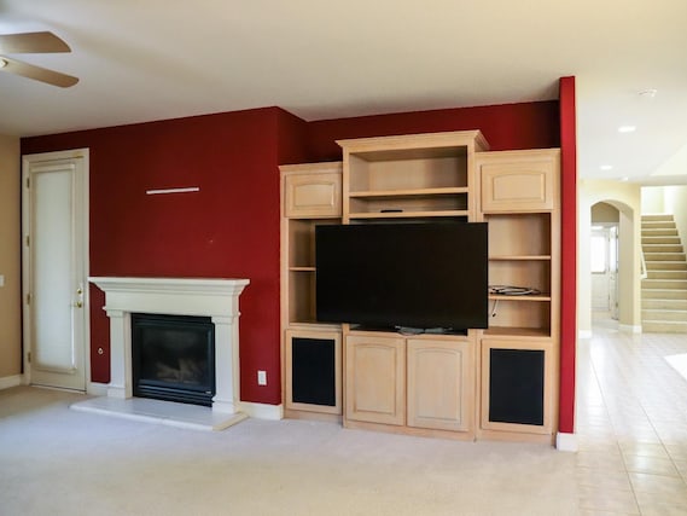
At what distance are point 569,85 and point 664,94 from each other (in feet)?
3.02

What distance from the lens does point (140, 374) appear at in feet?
16.6

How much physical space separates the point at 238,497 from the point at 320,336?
1.57m

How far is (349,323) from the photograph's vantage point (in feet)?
13.7

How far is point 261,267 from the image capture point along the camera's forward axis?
455cm

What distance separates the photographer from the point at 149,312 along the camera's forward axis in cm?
487

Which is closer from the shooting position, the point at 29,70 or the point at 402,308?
the point at 29,70

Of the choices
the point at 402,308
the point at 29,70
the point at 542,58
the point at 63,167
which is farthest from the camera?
the point at 63,167

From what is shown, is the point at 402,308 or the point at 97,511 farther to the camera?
the point at 402,308

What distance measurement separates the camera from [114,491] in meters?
3.15

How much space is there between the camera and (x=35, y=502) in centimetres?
301

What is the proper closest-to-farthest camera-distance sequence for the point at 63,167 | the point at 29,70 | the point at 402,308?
the point at 29,70, the point at 402,308, the point at 63,167

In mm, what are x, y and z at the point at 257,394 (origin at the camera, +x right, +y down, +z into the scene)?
(-735, 1171, 4568)

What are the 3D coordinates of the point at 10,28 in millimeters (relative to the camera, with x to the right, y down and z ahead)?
(-1784, -1229, 2886)

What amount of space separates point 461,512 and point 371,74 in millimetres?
2807

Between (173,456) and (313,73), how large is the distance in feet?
9.21

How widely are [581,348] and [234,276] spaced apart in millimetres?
5404

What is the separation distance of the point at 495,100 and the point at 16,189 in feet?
16.2

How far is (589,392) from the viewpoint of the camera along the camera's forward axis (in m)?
5.25

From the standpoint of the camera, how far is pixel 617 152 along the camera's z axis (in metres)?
6.28

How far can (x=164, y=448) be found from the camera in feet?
12.5

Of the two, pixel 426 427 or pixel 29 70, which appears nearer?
pixel 29 70

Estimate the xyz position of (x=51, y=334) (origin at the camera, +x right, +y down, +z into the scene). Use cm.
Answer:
(-305, 79, 561)
